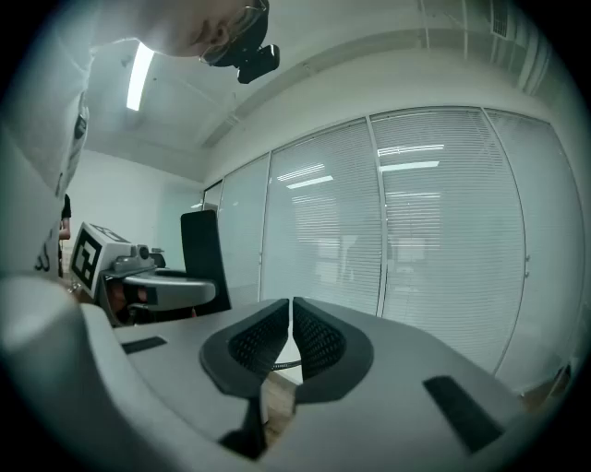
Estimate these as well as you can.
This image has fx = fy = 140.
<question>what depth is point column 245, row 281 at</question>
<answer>145.4 cm.</answer>
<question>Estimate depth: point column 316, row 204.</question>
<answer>About 108.5 cm.</answer>
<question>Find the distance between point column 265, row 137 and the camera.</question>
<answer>It's 156.4 cm away.</answer>
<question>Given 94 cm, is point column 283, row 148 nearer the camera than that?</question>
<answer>no</answer>
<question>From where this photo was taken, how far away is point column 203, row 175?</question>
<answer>It's roughly 270.7 cm from the lens.</answer>
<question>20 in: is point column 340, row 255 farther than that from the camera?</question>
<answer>yes</answer>
